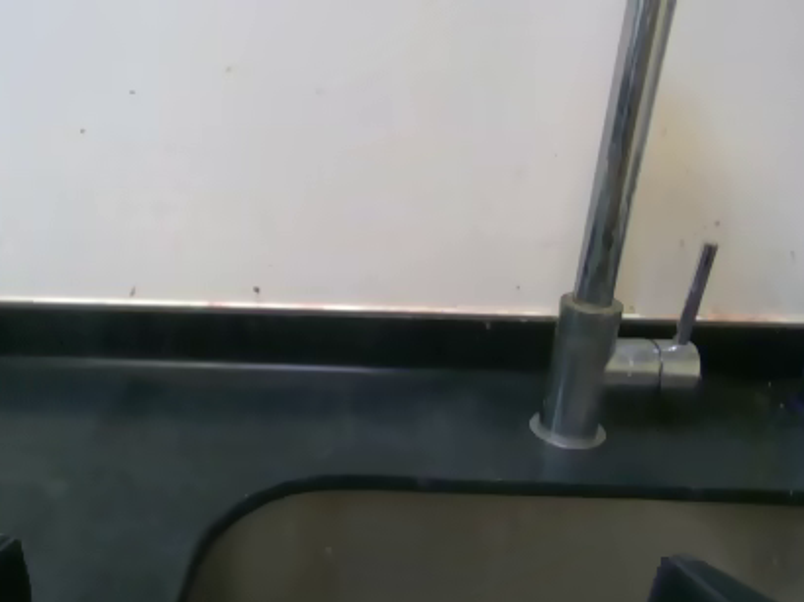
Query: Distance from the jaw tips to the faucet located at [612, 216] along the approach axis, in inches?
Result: 11 inches along the approach axis.
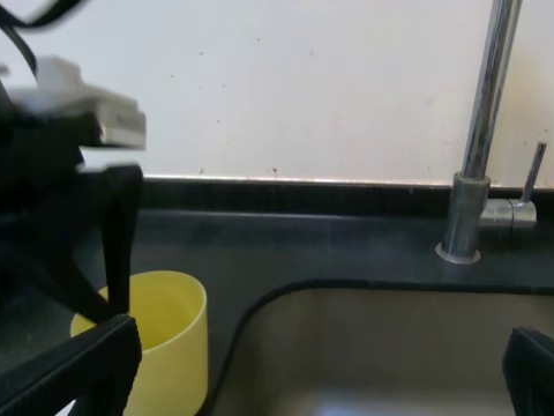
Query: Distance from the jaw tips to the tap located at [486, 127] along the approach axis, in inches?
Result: 11 inches along the approach axis.
